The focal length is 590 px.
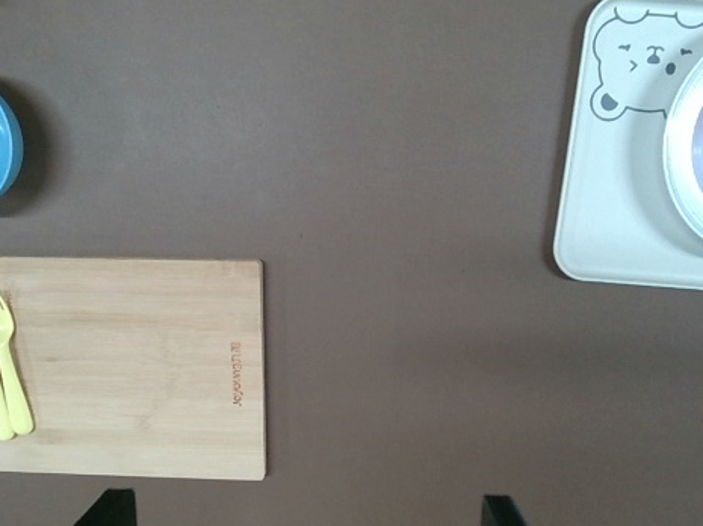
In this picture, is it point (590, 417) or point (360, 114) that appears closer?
point (360, 114)

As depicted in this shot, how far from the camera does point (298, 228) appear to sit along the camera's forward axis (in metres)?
0.59

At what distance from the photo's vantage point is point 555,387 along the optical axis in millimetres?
610

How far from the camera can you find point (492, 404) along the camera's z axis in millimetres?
614

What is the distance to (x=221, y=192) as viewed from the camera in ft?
1.93

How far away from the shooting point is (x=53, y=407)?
612mm

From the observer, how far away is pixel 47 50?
57.3 centimetres

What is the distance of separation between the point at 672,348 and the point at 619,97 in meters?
0.26

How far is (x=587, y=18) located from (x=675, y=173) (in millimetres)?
170

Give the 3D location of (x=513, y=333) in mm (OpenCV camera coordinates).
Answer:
(167, 73, 603)

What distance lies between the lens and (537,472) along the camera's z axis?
623 mm

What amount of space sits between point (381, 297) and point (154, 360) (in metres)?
0.24

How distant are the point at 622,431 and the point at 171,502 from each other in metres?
0.50

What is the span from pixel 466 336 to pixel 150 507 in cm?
40.0

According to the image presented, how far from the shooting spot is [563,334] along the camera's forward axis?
60.2 centimetres

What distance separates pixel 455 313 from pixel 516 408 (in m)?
0.12

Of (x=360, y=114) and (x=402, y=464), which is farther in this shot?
(x=402, y=464)

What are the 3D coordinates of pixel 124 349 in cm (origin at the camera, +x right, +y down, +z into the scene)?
(-23.5, 9.0, 60.0)

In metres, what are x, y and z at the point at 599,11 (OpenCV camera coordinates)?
(0.229, -0.232, 0.557)

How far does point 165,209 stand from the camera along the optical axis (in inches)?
23.31
